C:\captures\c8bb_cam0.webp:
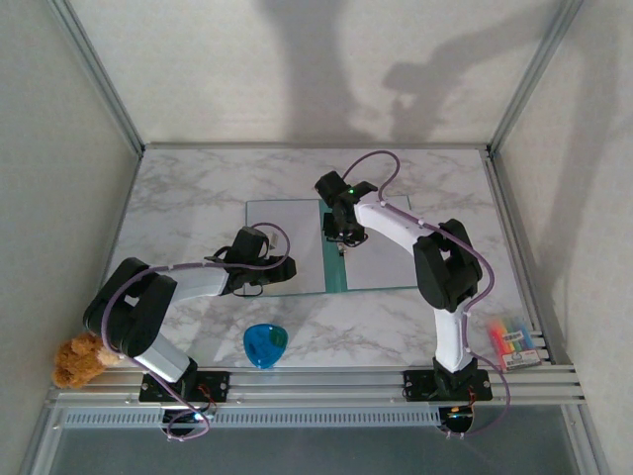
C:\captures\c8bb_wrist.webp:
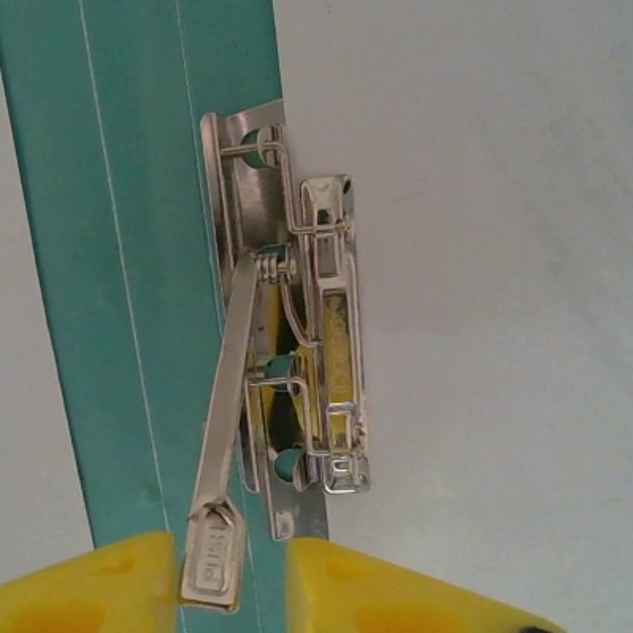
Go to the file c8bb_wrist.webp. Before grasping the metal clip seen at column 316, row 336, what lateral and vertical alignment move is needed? 1.7 cm to the right, 1.5 cm up
